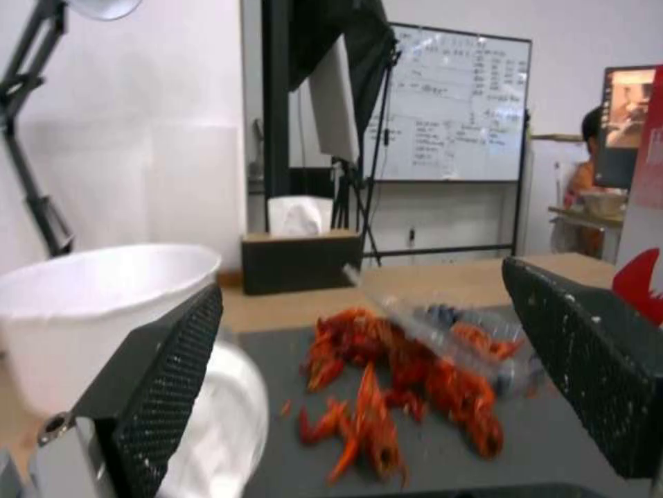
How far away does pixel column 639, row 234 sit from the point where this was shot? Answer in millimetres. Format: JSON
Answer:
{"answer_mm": 506}
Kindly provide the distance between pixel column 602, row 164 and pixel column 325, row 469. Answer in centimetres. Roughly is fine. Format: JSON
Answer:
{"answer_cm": 158}
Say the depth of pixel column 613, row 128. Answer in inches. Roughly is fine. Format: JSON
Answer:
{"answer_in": 52}
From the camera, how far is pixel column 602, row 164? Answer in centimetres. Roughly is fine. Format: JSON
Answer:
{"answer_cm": 134}
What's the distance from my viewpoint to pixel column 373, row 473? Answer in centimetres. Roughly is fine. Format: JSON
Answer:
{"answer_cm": 27}
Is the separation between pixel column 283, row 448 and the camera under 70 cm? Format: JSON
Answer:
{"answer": true}
